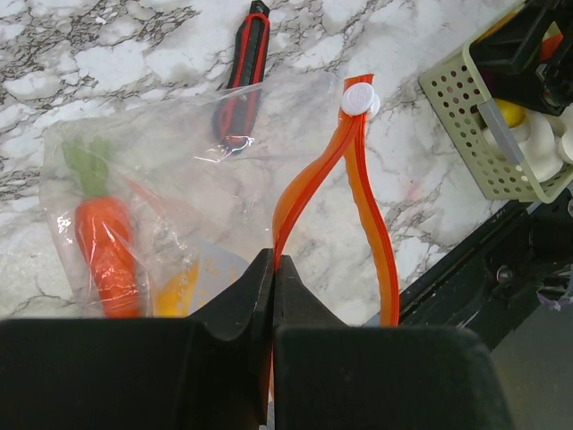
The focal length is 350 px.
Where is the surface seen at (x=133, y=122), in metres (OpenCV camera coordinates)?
(-0.143, -0.090, 0.322)

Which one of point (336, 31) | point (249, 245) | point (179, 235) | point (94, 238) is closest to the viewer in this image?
point (94, 238)

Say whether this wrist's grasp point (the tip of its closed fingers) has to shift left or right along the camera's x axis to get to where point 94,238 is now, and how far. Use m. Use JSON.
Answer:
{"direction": "left", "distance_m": 0.151}

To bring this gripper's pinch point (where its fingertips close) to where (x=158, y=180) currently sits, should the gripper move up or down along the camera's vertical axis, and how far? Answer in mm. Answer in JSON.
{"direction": "up", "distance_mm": 55}

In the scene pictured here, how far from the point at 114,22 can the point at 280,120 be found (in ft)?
0.586

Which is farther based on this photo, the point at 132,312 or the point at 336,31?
the point at 336,31

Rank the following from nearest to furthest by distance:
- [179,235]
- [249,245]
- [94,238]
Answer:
[94,238] < [179,235] < [249,245]

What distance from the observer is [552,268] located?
49.6 cm

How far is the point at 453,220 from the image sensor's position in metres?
0.455

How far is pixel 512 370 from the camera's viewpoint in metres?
0.481

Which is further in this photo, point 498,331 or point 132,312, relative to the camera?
point 498,331

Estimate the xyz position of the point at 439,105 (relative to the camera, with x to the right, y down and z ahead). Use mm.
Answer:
(186, -141, 431)

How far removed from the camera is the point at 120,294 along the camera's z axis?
11.35 inches

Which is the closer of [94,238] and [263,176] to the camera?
[94,238]

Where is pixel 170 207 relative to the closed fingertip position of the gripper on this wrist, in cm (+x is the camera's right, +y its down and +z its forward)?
(-10.6, -3.0, 18.2)

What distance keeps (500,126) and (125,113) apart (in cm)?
38.3

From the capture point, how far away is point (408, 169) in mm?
432

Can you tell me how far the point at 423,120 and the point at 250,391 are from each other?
44.7cm

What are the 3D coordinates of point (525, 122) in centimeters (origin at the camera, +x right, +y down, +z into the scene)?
(29.0, -11.8, 42.3)

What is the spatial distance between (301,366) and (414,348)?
1.0cm

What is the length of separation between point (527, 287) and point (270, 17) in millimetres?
490

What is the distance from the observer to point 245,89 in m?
0.351

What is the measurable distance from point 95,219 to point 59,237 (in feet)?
0.152

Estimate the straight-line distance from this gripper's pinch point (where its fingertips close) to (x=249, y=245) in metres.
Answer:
0.211

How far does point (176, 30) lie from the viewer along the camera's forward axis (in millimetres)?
339

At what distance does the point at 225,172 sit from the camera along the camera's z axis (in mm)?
351

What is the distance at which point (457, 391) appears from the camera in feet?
0.095
